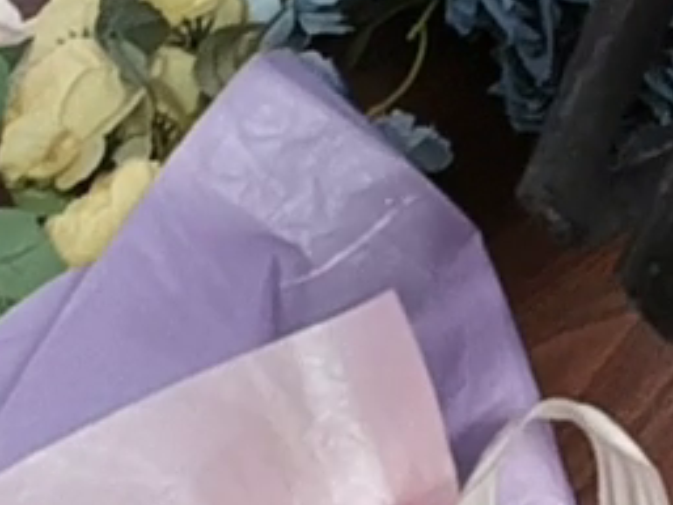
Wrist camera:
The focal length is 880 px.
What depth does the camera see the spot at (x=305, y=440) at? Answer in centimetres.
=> 18.3 cm
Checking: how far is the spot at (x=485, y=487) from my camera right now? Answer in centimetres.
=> 17.4 cm
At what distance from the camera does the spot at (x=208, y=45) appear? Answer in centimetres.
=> 29.2 cm
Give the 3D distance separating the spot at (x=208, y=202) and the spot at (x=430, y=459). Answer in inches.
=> 3.5 in
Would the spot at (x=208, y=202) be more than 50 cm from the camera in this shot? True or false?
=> false
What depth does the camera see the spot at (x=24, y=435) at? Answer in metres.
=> 0.168 m
